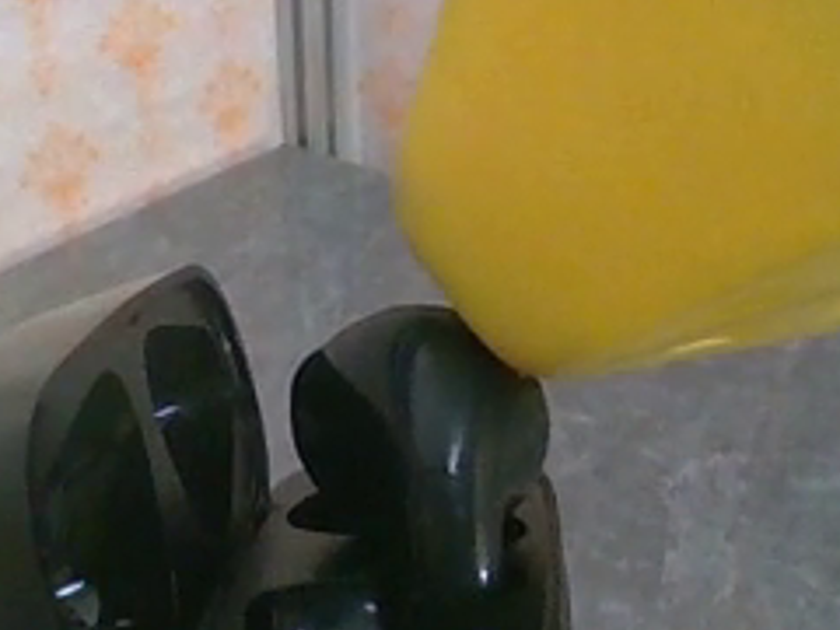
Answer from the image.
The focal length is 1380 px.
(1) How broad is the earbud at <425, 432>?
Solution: Around 1.4 cm.
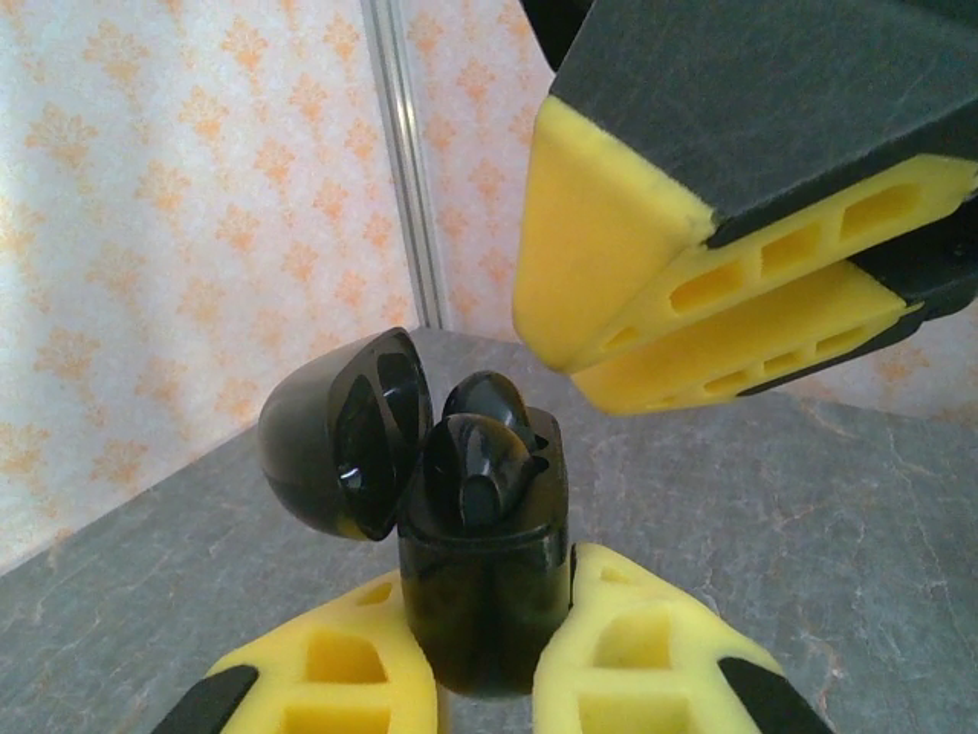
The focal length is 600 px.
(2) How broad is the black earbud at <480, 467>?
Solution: Around 1.3 cm.
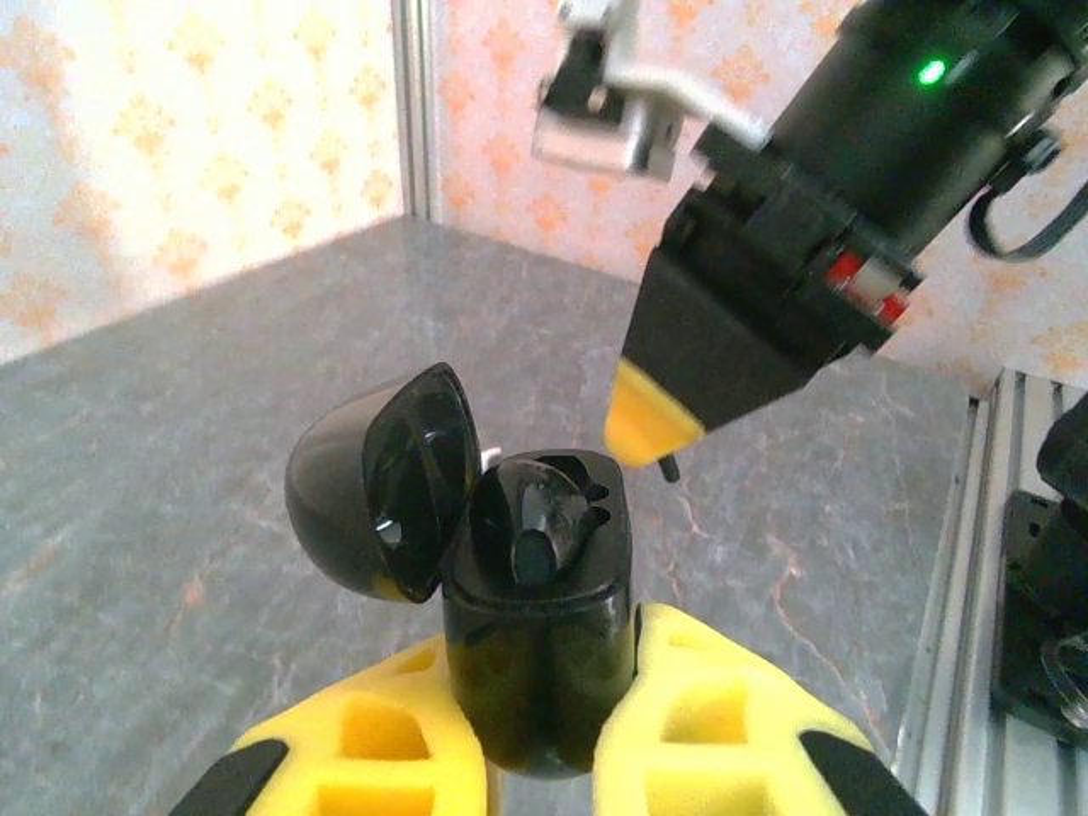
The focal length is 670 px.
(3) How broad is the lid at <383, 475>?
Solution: Around 2.1 cm.
